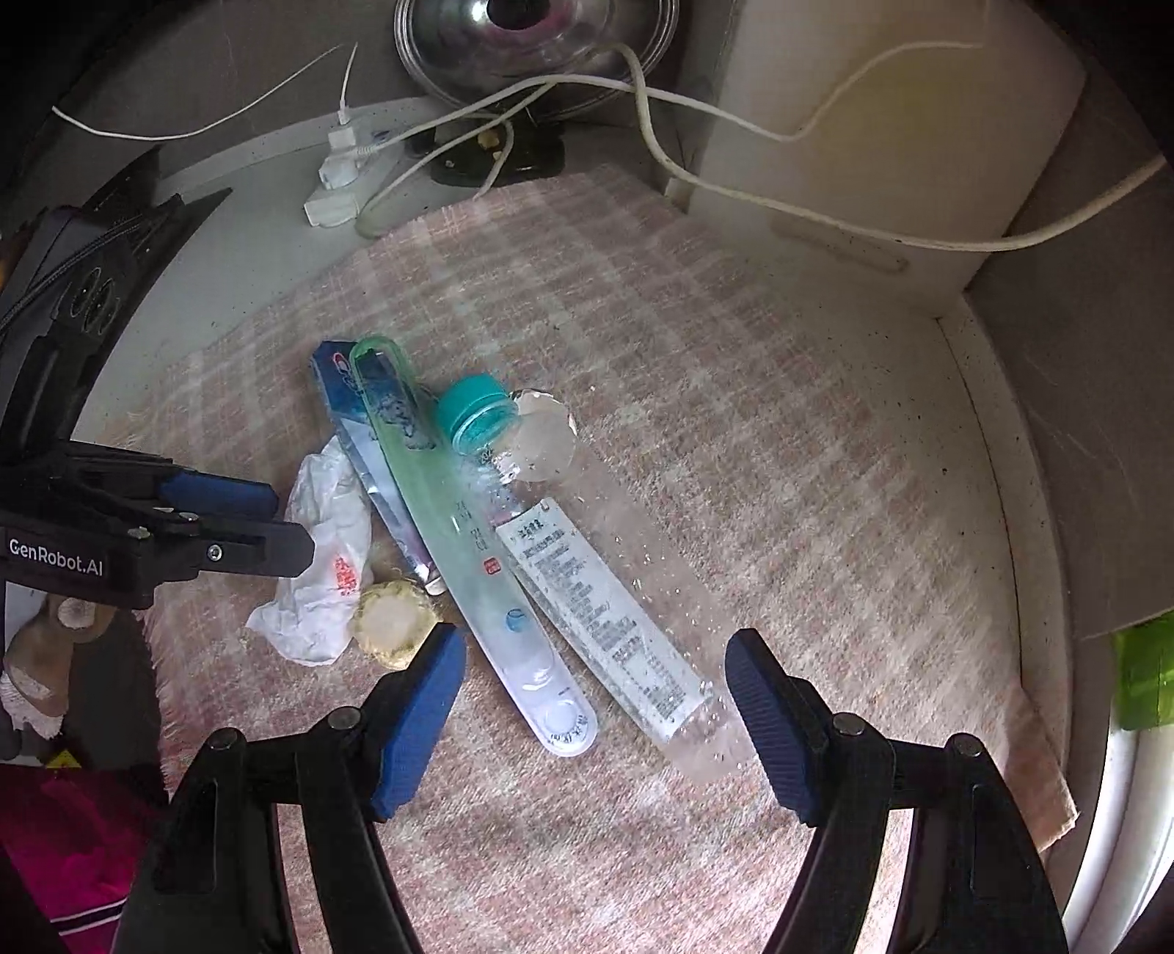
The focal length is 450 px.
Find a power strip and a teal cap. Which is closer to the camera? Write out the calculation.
Power strip: pixel (344, 183), depth: about 28.1 cm
Teal cap: pixel (473, 418), depth: about 17.7 cm
Compare the depths: 17.7 < 28.1
Closer: teal cap
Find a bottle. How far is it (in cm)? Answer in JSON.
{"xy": [608, 595], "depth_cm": 20.1}
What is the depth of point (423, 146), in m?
0.337
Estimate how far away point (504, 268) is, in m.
0.269
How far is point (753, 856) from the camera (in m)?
0.152
